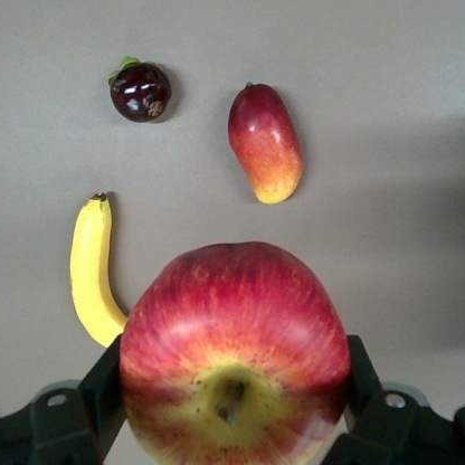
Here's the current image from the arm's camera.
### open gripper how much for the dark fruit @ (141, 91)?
58mm, roughly.

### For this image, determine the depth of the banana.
It's about 477mm away.

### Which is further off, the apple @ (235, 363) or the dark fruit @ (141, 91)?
The dark fruit is the farther one.

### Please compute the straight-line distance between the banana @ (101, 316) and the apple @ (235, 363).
412mm

